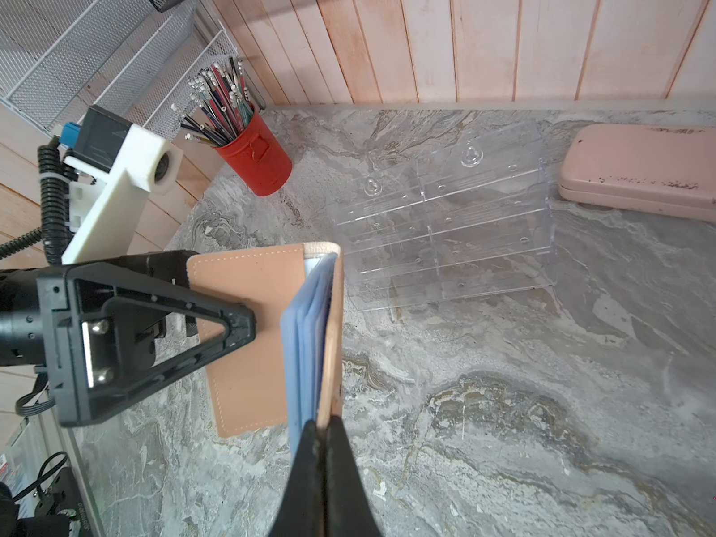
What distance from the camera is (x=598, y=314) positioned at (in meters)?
0.285

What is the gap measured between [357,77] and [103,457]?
702 millimetres

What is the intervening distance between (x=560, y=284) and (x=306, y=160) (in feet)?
1.364

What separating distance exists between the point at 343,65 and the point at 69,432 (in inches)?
29.71

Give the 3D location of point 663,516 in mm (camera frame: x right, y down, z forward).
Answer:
(197, 151, 223)

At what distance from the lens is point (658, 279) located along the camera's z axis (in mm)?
282

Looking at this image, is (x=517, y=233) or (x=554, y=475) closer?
(x=554, y=475)

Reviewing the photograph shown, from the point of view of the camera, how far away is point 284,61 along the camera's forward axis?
58.2 centimetres

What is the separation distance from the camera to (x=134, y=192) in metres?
0.158

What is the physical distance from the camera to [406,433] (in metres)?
0.292

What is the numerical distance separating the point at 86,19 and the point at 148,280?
19.58 inches

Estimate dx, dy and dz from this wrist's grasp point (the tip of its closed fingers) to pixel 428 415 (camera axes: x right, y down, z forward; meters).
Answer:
(0.075, 0.079, 0.198)

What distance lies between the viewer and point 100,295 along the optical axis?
0.417 ft

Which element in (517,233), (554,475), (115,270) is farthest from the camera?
(517,233)

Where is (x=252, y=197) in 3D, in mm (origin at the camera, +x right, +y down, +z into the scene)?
(-204, -127, 553)

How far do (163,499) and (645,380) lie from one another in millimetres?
500

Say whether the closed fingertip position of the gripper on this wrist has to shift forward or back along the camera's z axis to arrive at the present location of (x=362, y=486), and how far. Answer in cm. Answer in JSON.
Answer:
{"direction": "back", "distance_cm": 2.7}

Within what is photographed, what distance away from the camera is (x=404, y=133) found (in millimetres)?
473

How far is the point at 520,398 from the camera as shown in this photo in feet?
0.905

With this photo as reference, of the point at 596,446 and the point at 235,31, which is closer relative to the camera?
the point at 596,446

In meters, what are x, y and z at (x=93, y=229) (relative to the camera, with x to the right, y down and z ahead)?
(-0.136, -0.019, 0.139)

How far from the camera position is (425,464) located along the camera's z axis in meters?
0.276

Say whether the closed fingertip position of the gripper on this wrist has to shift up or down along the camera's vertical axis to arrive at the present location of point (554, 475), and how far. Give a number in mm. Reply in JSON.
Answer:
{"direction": "down", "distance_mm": 96}

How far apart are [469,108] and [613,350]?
1.081 ft

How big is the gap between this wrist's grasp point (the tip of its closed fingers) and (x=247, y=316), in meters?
0.074

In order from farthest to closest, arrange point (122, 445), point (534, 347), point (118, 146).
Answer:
point (122, 445) > point (534, 347) > point (118, 146)

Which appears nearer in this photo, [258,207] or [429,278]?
[429,278]
